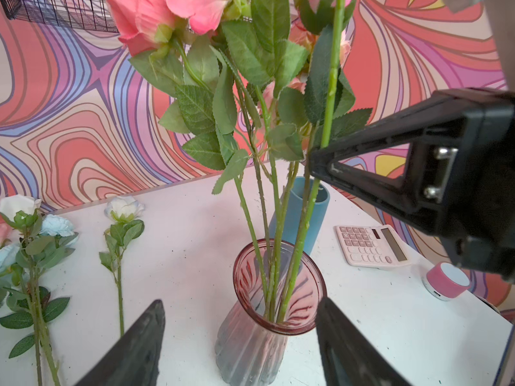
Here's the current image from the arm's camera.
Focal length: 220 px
1. how far left or right do the fingers have to go to be in line with the long green stem at (341,15)
Give it in cm. Leave out the unit. Use signs: + is right.
6.8
2. As seen by the hand camera, should the hand move up or down to line up on the long green stem at (341,15)?
up
3. How far in the gripper's pointing direction does the long green stem at (341,15) lie beyond the fingertips? Give it in cm. Leave out the unit.
11.3
